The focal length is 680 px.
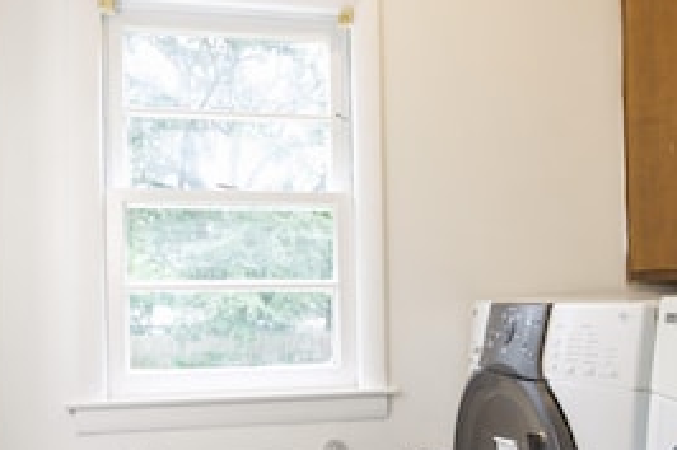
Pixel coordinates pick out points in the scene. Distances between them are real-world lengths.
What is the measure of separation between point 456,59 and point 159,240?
0.95m

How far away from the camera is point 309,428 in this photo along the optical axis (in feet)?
5.65

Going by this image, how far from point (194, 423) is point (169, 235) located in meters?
0.49

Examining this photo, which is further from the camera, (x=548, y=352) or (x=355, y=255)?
(x=355, y=255)

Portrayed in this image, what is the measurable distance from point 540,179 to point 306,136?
68 cm

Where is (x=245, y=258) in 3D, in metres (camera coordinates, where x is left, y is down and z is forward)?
(0.24, 0.10, 1.84)

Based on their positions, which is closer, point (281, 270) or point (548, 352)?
point (548, 352)

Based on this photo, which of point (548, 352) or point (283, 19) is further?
point (283, 19)

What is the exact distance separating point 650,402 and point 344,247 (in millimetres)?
949

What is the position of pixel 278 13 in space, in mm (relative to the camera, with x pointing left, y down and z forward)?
(154, -554, 1936)

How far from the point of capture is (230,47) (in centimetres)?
192

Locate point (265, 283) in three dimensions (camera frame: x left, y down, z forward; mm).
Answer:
(189, 166, 1817)

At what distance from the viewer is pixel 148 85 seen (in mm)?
1875

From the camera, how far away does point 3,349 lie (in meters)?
1.64

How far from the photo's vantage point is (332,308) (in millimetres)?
1866

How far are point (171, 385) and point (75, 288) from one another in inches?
13.3

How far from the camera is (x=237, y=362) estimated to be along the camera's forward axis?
71.0 inches

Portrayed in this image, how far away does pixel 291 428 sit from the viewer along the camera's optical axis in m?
1.71

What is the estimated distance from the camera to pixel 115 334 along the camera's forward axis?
173 cm

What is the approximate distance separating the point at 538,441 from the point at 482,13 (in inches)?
47.8

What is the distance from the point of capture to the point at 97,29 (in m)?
1.78
